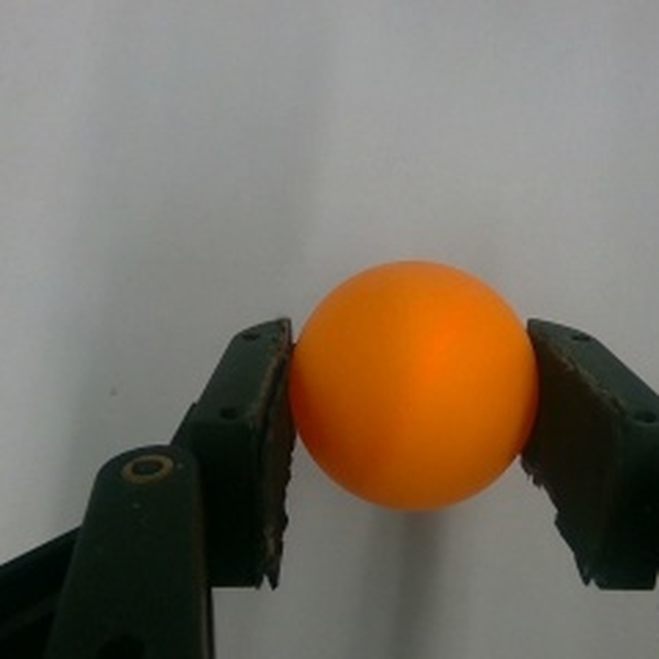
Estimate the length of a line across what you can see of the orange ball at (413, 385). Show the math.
Physical size ~ 3.4 cm
Edges: (294, 415), (531, 356)
Size in pixels = sqrt((531 - 294)**2 + (415 - 356)**2) = 244 px
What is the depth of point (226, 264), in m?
0.160
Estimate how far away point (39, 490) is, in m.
0.158
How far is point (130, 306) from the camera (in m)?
0.162
